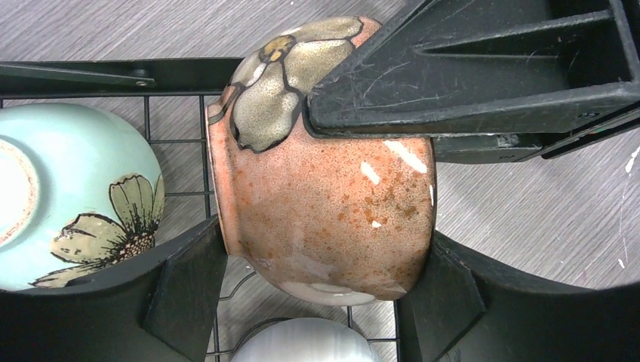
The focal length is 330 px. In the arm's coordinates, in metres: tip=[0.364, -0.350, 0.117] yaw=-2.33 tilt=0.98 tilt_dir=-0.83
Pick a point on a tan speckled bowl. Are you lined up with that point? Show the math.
Tan speckled bowl: at (327, 200)
Spot straight below the gripper: (313, 221)
Gap right in the picture: about 0.000 m
Gap up in the picture: about 0.007 m
Picture right, in the arm's axes = (cos(yaw), sin(yaw)) = (cos(-2.33), sin(-2.33)) = (-0.688, -0.725)
Picture up, in the arm's axes = (-sin(yaw), cos(yaw)) = (0.725, -0.688)
Move = gap right * picture right + gap up * picture up = 0.000 * (-0.688, -0.725) + 0.007 * (0.725, -0.688) = (0.005, -0.005) m
Target = tip + move = (0.364, -0.350) + (0.005, -0.005) = (0.369, -0.355) m
Length of the move = sqrt(0.005^2 + (-0.005)^2) = 0.007 m
Lined up (within 0.02 m)? 0.007 < 0.02, so yes
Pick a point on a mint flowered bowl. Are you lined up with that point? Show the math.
Mint flowered bowl: at (83, 188)
Spot straight below the gripper: (313, 221)
Gap right in the picture: about -0.113 m
Gap up in the picture: about 0.016 m
Picture right, in the arm's axes = (cos(yaw), sin(yaw)) = (cos(-2.33), sin(-2.33)) = (-0.688, -0.725)
Picture up, in the arm's axes = (-sin(yaw), cos(yaw)) = (0.725, -0.688)
Move = gap right * picture right + gap up * picture up = -0.113 * (-0.688, -0.725) + 0.016 * (0.725, -0.688) = (0.089, 0.071) m
Target = tip + move = (0.364, -0.350) + (0.089, 0.071) = (0.453, -0.279) m
Length of the move = sqrt(0.089^2 + 0.071^2) = 0.114 m
Lined up (within 0.02 m)? 0.114 >= 0.02, so no
